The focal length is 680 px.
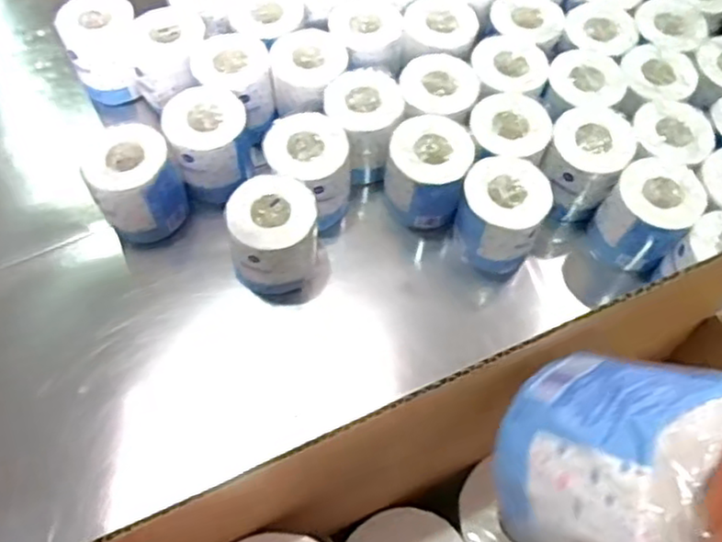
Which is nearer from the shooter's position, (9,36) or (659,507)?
(659,507)

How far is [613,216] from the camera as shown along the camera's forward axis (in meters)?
0.79

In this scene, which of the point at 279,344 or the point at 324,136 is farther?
the point at 279,344

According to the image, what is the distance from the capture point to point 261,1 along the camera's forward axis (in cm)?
89.8

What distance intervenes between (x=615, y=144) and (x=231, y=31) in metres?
0.50

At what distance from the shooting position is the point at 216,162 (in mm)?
797

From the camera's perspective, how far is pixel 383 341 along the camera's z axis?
943mm

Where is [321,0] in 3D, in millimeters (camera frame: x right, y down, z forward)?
(-54, -362, 906)

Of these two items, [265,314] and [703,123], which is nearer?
[703,123]

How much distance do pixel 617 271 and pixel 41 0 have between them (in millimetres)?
1151

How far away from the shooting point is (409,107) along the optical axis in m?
0.82

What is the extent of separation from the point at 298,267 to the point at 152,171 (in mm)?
197

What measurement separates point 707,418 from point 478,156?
1.928ft

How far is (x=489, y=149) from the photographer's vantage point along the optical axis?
0.80 metres

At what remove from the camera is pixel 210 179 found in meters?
0.82

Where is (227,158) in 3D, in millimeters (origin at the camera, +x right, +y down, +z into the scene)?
(-157, -132, 795)

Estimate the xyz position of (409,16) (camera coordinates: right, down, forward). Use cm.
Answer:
(6.3, -33.4, 88.9)

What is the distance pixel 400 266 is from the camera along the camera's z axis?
3.042 feet

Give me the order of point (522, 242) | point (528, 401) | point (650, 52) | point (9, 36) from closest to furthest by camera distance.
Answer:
1. point (528, 401)
2. point (522, 242)
3. point (650, 52)
4. point (9, 36)

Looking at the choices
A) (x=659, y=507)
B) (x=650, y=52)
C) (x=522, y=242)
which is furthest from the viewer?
(x=650, y=52)

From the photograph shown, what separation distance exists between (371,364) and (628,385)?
0.69 meters

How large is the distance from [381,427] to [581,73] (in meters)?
0.62

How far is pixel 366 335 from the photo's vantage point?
0.94 m
